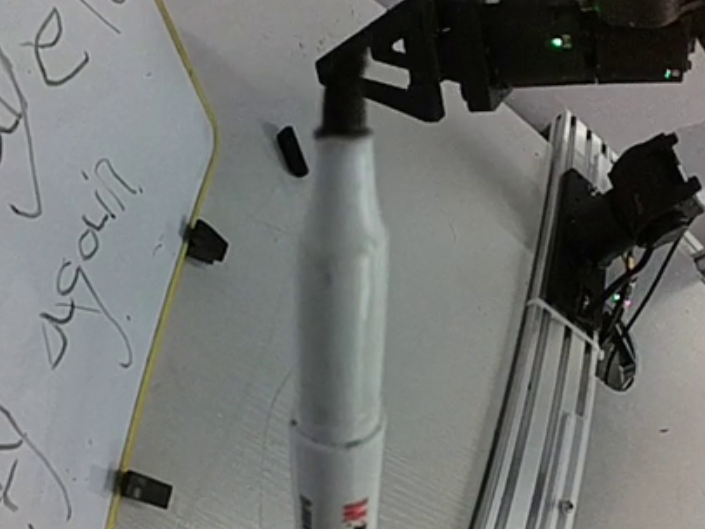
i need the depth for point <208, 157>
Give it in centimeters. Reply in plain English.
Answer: From the look of it, point <208, 157> is 38.3 cm from the camera.
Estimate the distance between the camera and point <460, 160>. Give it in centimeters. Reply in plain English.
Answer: In camera coordinates, point <460, 160> has a depth of 57.0 cm.
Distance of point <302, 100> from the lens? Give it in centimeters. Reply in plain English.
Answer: Point <302, 100> appears at a camera distance of 49.3 cm.
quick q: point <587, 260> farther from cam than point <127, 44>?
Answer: Yep
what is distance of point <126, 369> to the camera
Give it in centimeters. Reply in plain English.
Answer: From the look of it, point <126, 369> is 28.2 cm from the camera.
